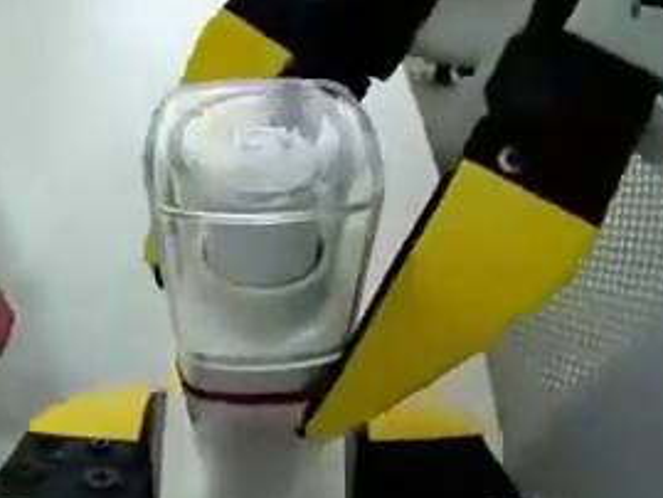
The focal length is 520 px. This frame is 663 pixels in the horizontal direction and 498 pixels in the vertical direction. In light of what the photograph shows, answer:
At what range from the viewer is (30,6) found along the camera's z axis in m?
0.378

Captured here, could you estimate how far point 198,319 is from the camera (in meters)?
0.072

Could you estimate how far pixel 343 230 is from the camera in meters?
0.067

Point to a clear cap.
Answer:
(260, 225)

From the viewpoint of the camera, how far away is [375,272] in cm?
21.0

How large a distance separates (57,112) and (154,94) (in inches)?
2.33

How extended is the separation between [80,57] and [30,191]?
143 mm

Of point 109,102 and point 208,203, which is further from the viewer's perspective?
point 109,102

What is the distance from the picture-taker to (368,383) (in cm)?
7.3

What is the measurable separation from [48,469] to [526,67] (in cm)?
9.8

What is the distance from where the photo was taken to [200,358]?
0.247 feet

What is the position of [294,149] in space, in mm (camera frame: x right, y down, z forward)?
(-4, -12, 61)

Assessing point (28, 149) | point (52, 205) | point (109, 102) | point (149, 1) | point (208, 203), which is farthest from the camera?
point (149, 1)

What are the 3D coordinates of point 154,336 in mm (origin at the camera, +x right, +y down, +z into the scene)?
(-62, 33, 178)

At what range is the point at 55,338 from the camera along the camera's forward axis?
169 millimetres

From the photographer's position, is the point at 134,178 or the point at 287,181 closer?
the point at 287,181

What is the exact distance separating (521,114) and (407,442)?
0.196 feet

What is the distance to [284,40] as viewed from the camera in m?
0.083

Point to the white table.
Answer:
(80, 33)
